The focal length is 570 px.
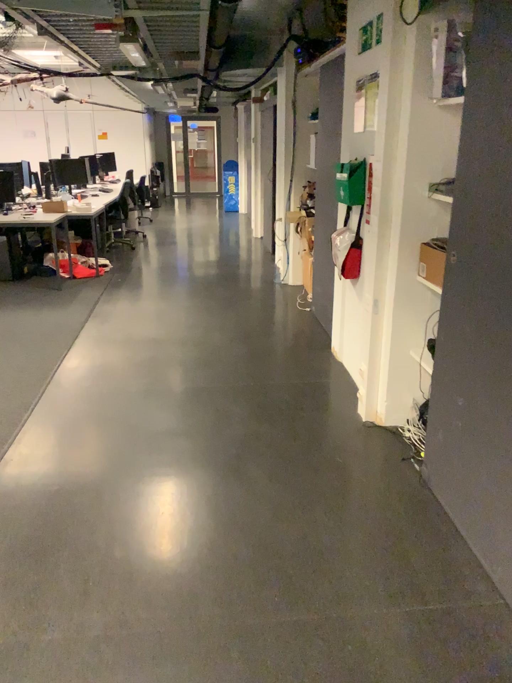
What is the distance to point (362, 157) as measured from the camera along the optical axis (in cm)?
341

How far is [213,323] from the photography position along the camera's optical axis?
4836 mm

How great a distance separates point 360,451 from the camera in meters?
2.88

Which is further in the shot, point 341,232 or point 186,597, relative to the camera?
point 341,232

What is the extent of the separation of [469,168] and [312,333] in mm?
2667

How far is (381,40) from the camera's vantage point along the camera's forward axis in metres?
2.77

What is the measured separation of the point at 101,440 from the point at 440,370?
1742 millimetres

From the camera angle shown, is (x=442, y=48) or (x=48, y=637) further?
(x=442, y=48)

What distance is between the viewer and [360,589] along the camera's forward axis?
199 centimetres

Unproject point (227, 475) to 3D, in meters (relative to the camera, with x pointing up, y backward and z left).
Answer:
(-0.66, -2.67, 0.13)

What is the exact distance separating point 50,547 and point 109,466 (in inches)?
22.6

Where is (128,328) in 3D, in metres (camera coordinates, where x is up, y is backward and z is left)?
(0.05, -4.71, 1.06)

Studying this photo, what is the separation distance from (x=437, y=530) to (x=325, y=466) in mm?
621

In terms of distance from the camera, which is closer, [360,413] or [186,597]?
[186,597]

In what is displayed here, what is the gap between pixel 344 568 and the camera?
209 centimetres

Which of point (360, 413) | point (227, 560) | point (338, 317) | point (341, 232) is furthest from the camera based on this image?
point (338, 317)

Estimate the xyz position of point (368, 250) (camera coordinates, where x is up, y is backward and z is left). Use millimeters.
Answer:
(447, -3047, -608)

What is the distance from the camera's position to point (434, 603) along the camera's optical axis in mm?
1928

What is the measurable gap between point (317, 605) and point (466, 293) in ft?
4.08

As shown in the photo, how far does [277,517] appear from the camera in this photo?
7.77ft

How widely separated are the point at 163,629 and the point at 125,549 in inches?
16.7

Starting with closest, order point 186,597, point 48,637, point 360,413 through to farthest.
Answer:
point 48,637 → point 186,597 → point 360,413

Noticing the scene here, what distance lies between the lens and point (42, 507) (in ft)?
7.99
